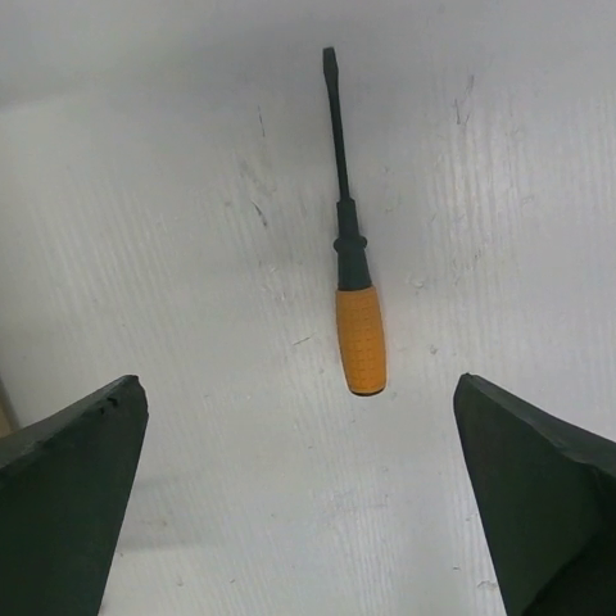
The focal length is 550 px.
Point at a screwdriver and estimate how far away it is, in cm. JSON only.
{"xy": [359, 327], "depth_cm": 25.9}
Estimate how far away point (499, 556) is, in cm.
11.3
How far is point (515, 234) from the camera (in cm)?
25.6
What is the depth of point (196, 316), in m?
0.287
